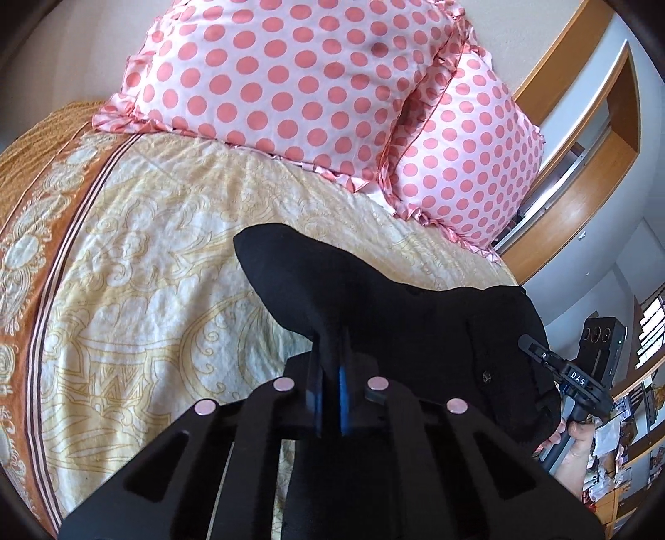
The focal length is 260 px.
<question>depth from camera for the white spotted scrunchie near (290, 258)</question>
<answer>There isn't a white spotted scrunchie in this view.</answer>
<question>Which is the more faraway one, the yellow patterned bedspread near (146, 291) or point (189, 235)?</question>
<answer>Point (189, 235).</answer>
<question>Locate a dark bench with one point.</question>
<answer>I can't spot any dark bench.</answer>
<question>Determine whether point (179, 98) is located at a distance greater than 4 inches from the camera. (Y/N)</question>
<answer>Y.</answer>
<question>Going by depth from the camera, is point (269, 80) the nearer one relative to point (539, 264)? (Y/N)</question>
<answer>Y.</answer>
